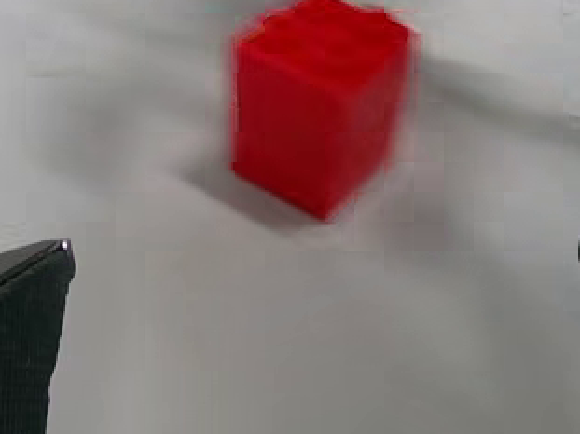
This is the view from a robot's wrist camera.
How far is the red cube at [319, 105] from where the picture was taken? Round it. 15 cm or so.
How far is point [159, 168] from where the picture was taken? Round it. 18 cm or so.
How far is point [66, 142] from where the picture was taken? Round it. 19 cm or so.
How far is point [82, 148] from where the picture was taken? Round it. 19 cm or so.
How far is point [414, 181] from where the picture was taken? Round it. 19 cm or so.
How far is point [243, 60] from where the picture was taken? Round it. 16 cm or so.
